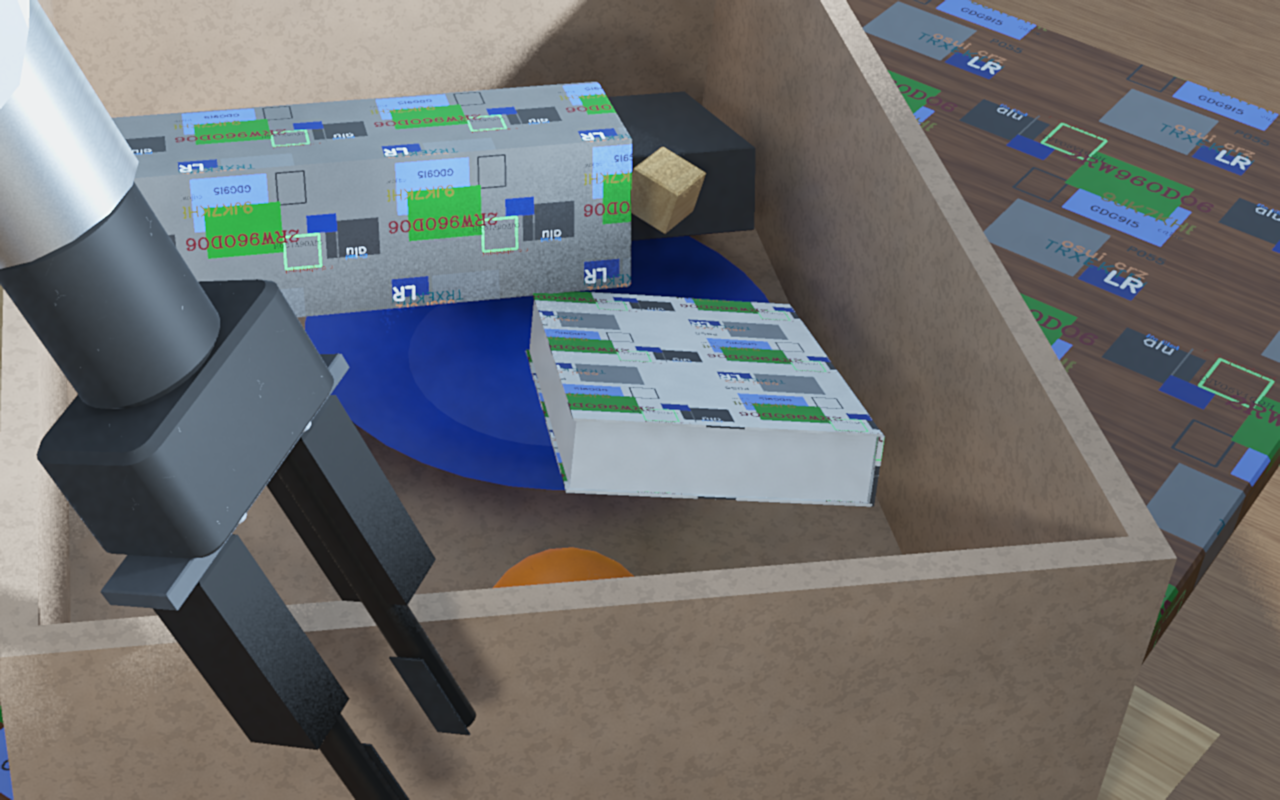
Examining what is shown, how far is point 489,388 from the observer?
1059mm

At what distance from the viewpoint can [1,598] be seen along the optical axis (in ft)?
2.251

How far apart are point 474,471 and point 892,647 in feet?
0.953

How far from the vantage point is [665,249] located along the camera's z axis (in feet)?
3.763

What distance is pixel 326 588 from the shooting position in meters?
0.943

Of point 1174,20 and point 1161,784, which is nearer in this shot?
point 1161,784

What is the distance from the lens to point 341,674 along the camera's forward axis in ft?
2.305

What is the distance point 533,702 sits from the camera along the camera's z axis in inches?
28.75

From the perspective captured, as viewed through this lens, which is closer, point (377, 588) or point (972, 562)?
point (377, 588)

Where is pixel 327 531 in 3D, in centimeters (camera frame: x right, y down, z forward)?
(-8.8, 3.7, 60.2)

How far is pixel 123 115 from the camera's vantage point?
1218 mm

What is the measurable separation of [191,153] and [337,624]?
0.285 m

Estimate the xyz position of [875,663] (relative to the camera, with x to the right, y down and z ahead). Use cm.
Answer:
(8.3, 9.3, 75.5)

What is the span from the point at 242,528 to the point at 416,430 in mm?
97

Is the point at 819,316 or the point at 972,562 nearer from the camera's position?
the point at 972,562

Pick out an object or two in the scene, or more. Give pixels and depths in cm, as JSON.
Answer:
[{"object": "book", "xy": [697, 401], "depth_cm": 81.9}]

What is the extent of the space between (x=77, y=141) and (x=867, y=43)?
23.63 inches

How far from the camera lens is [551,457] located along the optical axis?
1.014m
